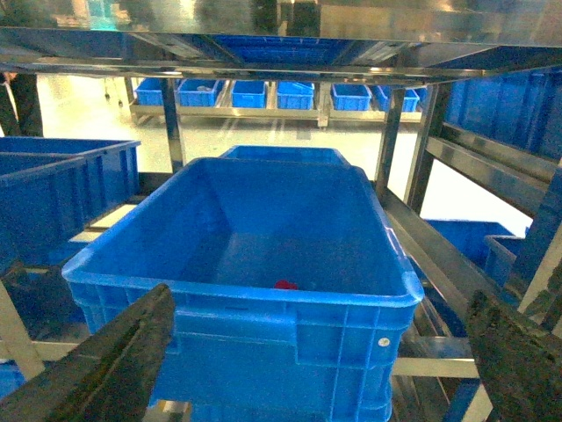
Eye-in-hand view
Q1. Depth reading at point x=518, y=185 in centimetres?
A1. 65.2

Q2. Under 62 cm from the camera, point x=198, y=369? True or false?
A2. true

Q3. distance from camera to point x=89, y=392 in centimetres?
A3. 6.4

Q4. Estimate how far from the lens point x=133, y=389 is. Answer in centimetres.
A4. 8.1

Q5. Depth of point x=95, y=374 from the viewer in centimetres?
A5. 6.6

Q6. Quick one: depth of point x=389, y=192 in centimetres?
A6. 101.8

